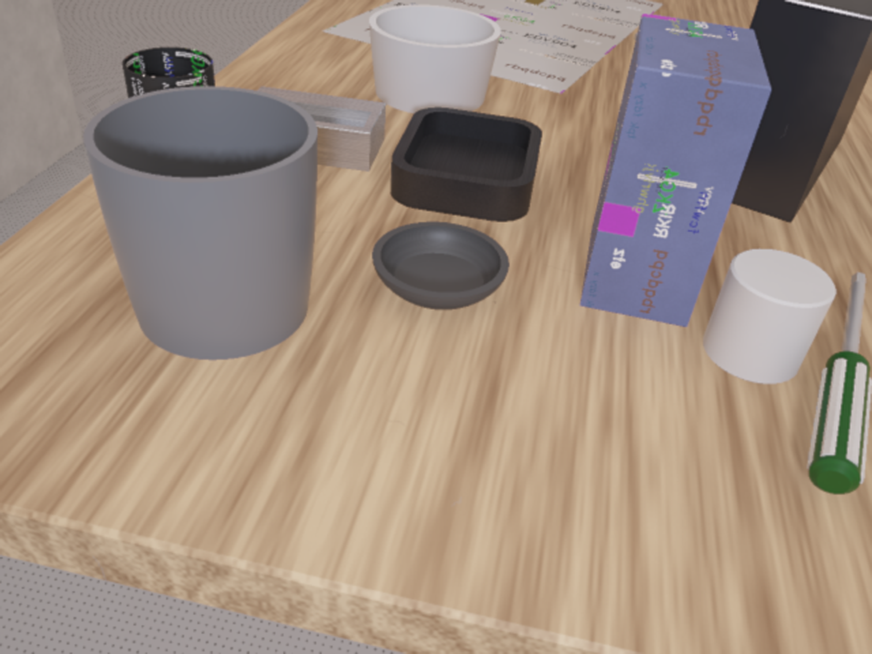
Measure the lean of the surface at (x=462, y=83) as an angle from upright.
7°
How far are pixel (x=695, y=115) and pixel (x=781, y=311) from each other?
83 mm
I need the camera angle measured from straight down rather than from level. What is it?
52°
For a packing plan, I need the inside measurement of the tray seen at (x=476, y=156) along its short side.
65 mm
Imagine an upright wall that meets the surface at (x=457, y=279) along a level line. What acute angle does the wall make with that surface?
90°
